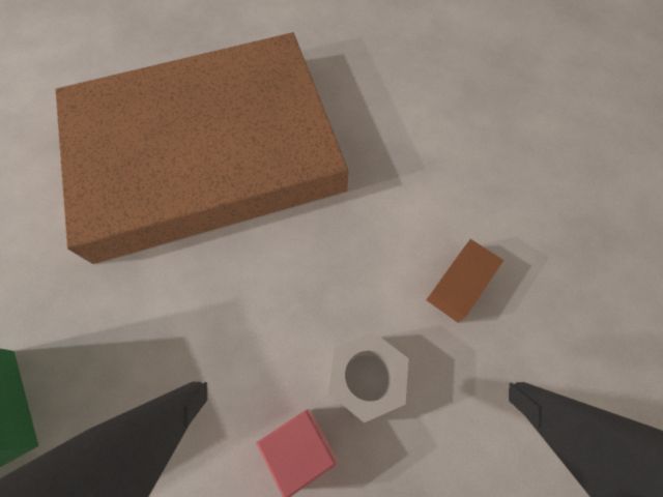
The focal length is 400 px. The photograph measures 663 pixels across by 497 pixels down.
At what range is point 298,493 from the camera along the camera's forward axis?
199mm

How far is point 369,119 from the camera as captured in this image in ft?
0.94

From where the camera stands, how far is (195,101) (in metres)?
0.26

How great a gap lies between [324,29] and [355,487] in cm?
32.2

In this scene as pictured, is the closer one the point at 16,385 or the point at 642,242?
the point at 16,385

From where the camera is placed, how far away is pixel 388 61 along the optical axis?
1.006ft

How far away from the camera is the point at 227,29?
0.32m

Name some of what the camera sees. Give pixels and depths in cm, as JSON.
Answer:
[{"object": "box", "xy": [193, 147], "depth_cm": 24.6}, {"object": "block", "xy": [296, 454], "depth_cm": 18.1}, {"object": "nut", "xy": [392, 367], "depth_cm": 20.2}]

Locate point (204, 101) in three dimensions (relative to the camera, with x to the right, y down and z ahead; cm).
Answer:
(-8.3, -9.6, 25.9)

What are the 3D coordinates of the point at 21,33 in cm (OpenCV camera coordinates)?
(-25.2, -17.5, 32.2)

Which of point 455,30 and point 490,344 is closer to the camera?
point 490,344

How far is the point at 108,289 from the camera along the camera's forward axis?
0.787 feet

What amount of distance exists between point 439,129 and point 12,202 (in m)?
0.29

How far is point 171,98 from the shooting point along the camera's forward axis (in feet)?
0.85

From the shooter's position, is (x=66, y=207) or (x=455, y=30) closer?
(x=66, y=207)

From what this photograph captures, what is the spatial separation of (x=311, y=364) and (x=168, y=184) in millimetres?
135

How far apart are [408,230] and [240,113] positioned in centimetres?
13.2

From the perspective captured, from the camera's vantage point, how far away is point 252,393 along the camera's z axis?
217 millimetres
